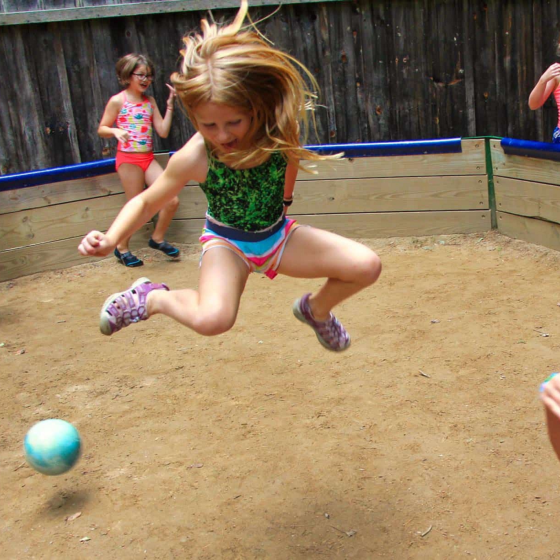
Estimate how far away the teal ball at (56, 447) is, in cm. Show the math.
Opposite edges: (23, 447), (81, 447)
True size: about 23.4 cm
Size in pixels = 81 - 23 = 58 px
Focal length: about 790 px
Distance from the camera = focal length * true size / size in pixels = 790 * 23.4 / 58 = 318.7 cm
